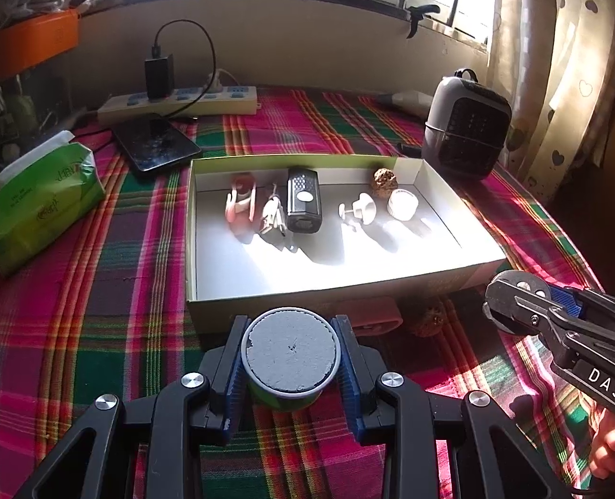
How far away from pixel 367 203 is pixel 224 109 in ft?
0.91

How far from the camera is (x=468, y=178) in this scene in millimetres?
354

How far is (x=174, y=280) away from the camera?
189 millimetres

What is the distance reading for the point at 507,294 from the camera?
0.14 metres

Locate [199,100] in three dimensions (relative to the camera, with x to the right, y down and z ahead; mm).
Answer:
(-153, -217, 365)

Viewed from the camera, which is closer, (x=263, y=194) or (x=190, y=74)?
(x=263, y=194)

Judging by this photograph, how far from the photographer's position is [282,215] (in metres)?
0.23

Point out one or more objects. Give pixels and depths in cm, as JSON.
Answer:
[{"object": "wicker ball", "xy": [385, 183], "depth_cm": 27.1}, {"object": "small round tin", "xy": [290, 357], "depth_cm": 9.4}, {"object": "white hook", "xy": [360, 208], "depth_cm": 24.3}, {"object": "pink clip", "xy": [240, 204], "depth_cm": 22.8}, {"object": "shallow white-lined box", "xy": [339, 288], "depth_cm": 16.1}, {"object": "white cup", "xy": [403, 204], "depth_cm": 26.4}]

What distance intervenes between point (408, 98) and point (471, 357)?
0.49 m

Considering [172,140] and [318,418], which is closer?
[318,418]

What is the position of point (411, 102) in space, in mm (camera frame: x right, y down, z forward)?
(203, -279, 488)

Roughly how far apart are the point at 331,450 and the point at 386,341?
0.08m

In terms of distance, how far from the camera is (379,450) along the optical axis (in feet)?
0.43

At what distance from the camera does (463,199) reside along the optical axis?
32.7cm

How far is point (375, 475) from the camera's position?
0.400 feet

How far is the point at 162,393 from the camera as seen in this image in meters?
0.07

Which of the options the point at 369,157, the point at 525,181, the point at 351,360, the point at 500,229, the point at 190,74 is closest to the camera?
the point at 351,360

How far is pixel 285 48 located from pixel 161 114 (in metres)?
0.28
